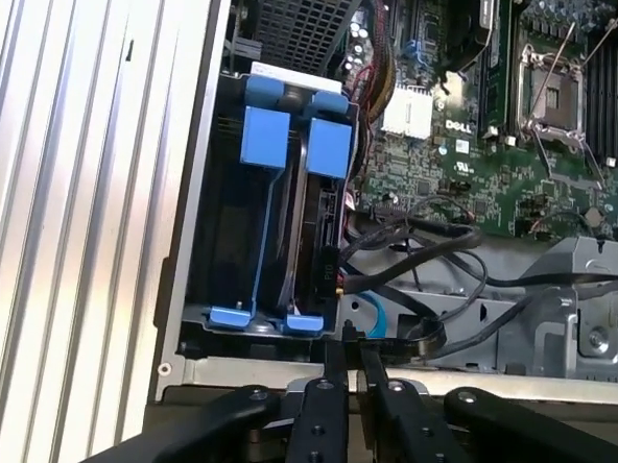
How far is it from the spot at (370, 268) over to the point near (328, 151)? -> Roughly 17.6 cm.
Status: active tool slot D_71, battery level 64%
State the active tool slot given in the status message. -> D_71
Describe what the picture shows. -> A black robotic gripper is positioned at the edge of an open Dell computer chassis, with a green circuit board, black cables and blue plastic latches inside, next to a ridged metallic surface.
Please tell me whether the spot at (207, 327) or the spot at (397, 295) is farther from the camera. -> It's the spot at (397, 295).
At what distance from the camera does the point near (328, 151) appear? -> It's roughly 19.3 cm from the lens.
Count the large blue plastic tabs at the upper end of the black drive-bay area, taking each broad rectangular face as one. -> There are two large blue tabs.
